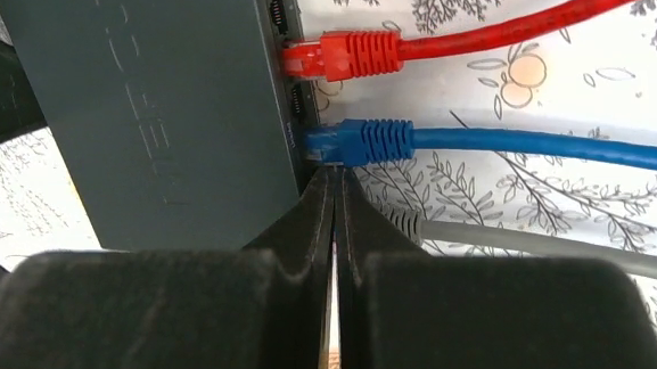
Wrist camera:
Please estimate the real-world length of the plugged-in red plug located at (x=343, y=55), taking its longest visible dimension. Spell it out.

Three centimetres

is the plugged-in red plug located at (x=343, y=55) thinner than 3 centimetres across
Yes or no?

Yes

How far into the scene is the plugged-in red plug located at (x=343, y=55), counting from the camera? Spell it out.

Thirteen centimetres

